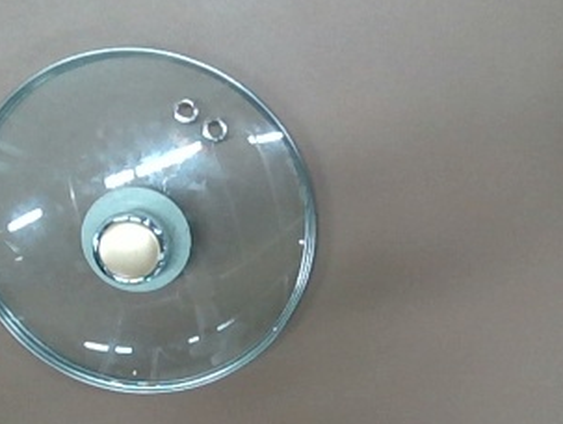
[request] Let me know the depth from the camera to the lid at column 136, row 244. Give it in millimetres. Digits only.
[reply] 441
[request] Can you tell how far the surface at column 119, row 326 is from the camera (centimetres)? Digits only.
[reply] 51.1
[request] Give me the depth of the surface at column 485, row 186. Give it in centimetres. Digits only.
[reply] 50.5
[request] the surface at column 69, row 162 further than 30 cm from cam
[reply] Yes
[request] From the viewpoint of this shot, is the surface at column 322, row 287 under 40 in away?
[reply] Yes
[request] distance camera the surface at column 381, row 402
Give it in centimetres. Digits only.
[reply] 53.4
